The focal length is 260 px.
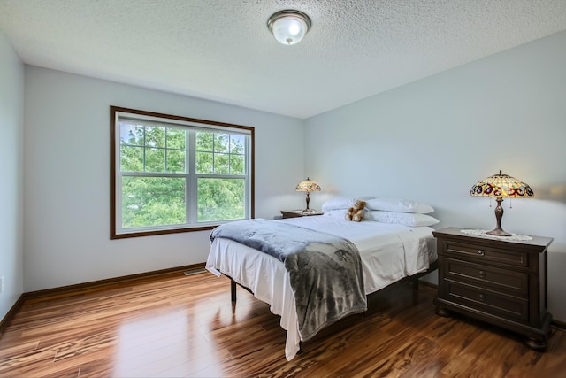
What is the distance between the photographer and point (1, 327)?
6.76ft

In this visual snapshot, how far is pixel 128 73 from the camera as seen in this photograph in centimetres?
283

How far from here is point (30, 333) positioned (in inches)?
80.4

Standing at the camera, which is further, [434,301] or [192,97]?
[192,97]

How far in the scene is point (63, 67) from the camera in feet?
8.90

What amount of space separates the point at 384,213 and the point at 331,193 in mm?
1397

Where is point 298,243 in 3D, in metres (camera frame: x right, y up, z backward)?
(0.11, -0.39, -1.81)

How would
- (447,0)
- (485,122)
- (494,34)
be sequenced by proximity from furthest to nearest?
1. (485,122)
2. (494,34)
3. (447,0)

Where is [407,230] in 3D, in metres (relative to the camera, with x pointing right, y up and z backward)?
(1.21, -0.40, -2.50)

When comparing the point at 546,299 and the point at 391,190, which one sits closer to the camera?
the point at 546,299

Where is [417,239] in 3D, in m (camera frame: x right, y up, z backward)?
(1.28, -0.48, -2.44)

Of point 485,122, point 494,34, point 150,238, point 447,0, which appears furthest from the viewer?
point 150,238

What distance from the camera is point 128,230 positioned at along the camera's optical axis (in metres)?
3.23

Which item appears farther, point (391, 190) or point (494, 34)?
point (391, 190)

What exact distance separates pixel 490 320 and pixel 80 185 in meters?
4.17

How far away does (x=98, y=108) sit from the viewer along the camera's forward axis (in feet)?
9.84

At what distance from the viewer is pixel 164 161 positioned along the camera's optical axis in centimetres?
346

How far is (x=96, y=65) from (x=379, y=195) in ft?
11.9

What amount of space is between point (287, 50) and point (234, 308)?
246 centimetres

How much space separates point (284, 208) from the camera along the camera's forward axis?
459 cm

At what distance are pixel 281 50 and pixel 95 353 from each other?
2.81 meters

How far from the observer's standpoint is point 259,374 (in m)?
1.60

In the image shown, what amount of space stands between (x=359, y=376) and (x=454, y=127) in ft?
8.45
